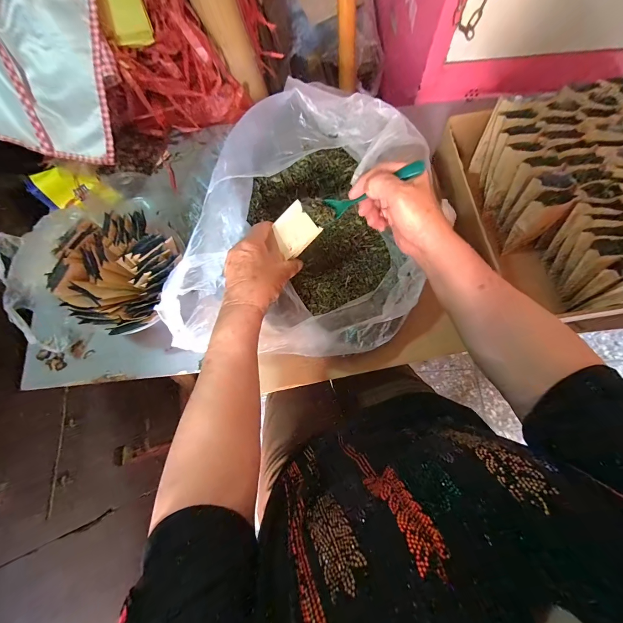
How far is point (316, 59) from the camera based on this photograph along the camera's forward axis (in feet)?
2.445

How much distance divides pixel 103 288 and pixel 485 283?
43.9cm

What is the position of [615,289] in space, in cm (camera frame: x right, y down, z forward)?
(35.7, -2.6, 35.1)

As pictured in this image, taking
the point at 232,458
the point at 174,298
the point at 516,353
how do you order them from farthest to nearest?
the point at 174,298, the point at 516,353, the point at 232,458

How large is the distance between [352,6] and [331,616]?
0.872 metres

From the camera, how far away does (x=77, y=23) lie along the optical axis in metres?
0.397

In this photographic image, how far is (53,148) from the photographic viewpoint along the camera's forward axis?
45.2cm

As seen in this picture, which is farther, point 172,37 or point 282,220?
point 172,37

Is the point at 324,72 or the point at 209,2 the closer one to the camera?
the point at 209,2

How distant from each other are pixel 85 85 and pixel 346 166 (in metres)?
0.388

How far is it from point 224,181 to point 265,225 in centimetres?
8.0

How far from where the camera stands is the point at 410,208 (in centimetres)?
29.1

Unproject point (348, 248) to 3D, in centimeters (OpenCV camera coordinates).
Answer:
(5.7, -9.6, 45.6)

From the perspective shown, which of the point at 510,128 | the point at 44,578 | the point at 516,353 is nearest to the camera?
the point at 516,353

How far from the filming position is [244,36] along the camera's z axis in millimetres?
510

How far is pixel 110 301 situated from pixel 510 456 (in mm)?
441

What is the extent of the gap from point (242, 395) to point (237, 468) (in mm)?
61

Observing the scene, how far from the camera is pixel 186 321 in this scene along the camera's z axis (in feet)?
1.250

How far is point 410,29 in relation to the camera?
583 millimetres

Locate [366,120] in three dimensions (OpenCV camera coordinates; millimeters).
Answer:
(76, -268, 419)

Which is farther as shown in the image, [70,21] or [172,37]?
[172,37]

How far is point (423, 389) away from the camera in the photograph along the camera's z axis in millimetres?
522

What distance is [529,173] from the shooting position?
39.8cm
